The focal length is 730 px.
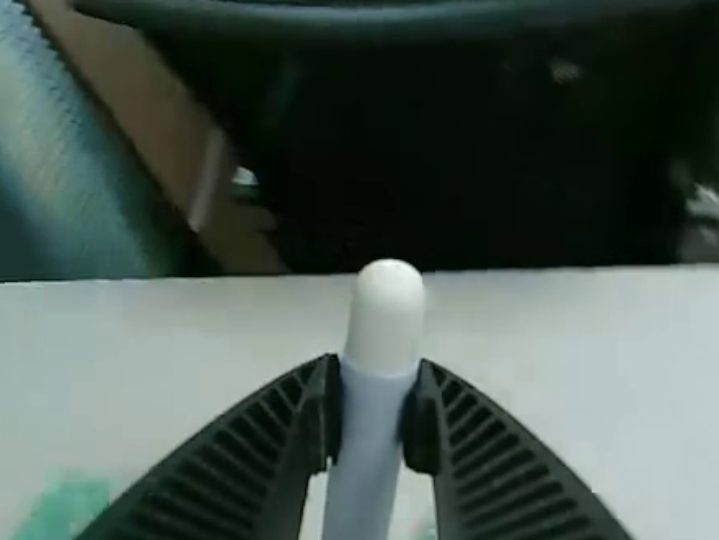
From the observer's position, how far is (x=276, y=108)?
1.892 feet

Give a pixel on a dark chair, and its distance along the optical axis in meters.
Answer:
[432,111], 0.550 meters

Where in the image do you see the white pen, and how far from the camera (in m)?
[375, 405], 0.135 m

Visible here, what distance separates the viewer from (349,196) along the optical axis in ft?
2.229

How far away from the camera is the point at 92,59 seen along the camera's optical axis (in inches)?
44.01

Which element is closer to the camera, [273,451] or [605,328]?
[273,451]

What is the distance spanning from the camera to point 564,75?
1.679 feet

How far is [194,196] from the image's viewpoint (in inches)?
52.11

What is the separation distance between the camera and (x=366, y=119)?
1.857 feet

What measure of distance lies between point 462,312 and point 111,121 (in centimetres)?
82.2

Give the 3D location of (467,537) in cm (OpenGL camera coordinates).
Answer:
(1.3, -3.3, -9.2)

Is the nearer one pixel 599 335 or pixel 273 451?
pixel 273 451

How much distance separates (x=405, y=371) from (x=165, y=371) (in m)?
0.434

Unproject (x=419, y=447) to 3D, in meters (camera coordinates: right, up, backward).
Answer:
(0.011, -0.031, -0.129)

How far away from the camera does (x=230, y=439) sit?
0.110m

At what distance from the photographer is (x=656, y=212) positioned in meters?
0.685

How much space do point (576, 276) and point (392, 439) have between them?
40.6 centimetres

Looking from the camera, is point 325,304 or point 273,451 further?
point 325,304

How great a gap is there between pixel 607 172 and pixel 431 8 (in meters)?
0.278
